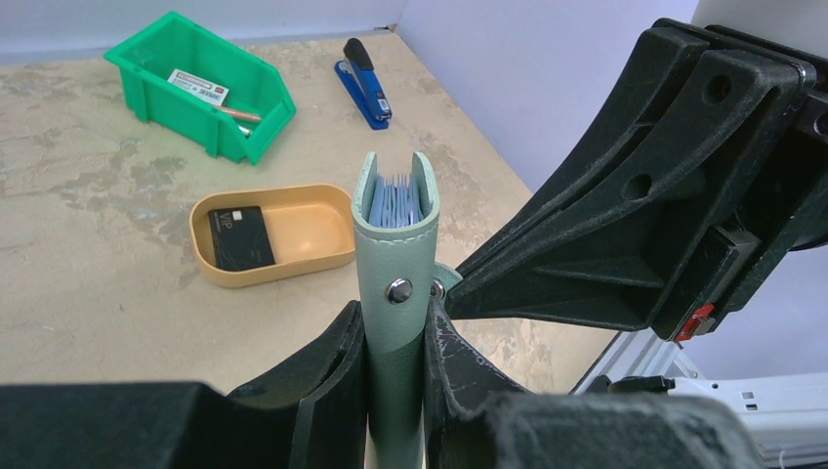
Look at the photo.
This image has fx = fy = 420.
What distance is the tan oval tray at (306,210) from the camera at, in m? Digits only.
0.537
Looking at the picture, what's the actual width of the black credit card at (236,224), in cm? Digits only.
5.4
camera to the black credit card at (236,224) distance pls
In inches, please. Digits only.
18.4
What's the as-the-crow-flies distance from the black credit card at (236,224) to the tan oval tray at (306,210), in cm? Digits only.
9.3
